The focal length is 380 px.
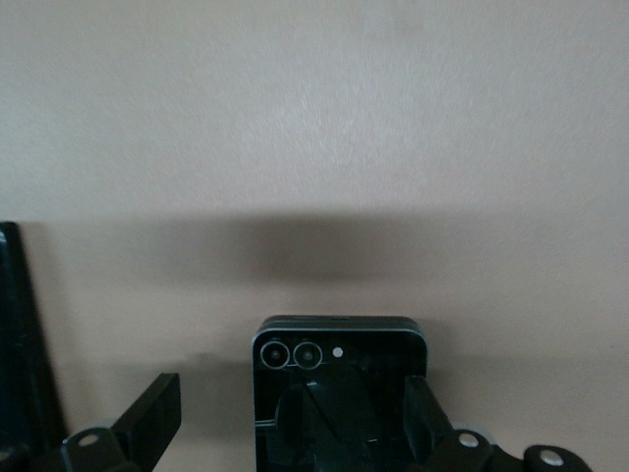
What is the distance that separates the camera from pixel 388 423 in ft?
0.508

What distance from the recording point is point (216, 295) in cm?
16.3

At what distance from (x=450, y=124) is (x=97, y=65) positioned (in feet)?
0.467

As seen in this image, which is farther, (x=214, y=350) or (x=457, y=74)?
(x=214, y=350)

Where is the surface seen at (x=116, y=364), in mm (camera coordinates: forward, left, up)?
(170, 90, -56)

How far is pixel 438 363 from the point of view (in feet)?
0.543

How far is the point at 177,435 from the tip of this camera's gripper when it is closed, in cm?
6.1

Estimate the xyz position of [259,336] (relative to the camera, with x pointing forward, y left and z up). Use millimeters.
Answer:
(151, 23, -38)

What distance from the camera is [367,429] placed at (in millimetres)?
155

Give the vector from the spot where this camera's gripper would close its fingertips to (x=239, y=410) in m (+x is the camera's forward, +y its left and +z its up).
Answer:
(0.007, 0.025, -0.015)

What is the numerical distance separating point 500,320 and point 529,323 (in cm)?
1.2

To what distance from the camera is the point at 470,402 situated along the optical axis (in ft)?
0.550

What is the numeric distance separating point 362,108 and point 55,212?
13.5 centimetres

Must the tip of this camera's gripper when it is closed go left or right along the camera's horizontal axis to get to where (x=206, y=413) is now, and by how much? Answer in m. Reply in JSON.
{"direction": "left", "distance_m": 0.040}

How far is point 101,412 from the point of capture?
0.173 m

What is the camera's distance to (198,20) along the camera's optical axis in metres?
0.147

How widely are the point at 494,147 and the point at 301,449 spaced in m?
0.146

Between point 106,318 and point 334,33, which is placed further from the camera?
point 106,318

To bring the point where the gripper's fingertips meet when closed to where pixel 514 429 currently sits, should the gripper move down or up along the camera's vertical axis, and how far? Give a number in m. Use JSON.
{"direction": "down", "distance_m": 0.022}

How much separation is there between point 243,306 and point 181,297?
0.089 feet

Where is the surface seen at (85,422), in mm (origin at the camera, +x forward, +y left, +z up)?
(174, 107, -84)

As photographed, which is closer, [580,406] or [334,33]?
[334,33]

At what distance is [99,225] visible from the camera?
16.0 cm

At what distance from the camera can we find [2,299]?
6.20 inches
